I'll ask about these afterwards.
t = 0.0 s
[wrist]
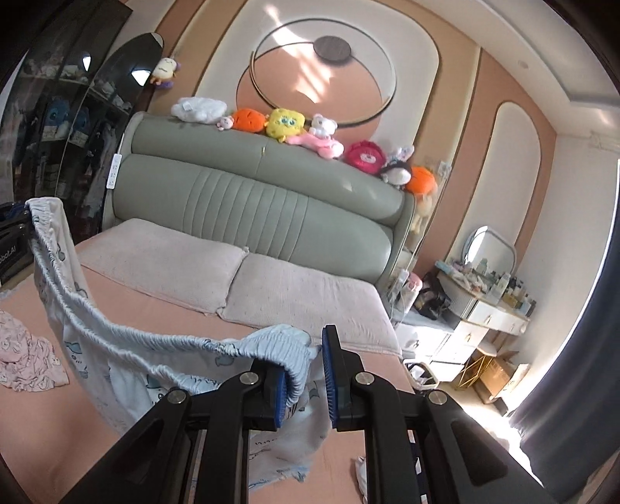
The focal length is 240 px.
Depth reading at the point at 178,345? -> 0.11 m.
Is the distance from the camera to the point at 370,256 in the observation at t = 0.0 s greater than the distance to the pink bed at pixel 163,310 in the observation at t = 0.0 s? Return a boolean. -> True
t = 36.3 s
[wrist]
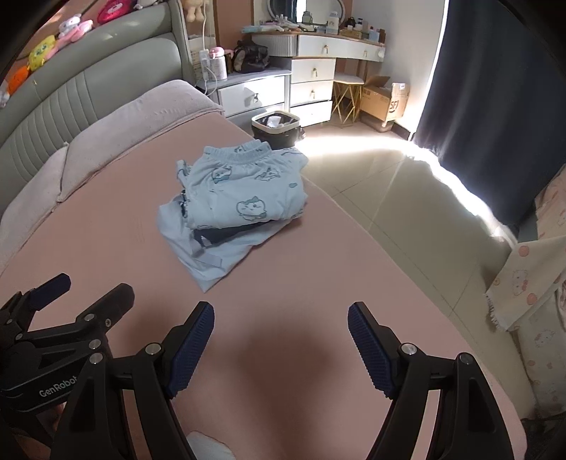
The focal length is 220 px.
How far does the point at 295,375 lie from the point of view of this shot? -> 0.26 m.
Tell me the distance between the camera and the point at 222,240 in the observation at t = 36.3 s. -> 0.32 m.
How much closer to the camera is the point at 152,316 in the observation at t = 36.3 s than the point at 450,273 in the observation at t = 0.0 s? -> 0.97 m.
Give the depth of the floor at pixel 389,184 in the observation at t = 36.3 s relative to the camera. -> 1.13 m.
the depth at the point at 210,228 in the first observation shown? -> 1.01 m.
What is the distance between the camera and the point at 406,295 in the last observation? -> 0.32 m.
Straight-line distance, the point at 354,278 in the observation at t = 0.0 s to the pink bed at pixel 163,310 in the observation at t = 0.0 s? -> 0.92 m.
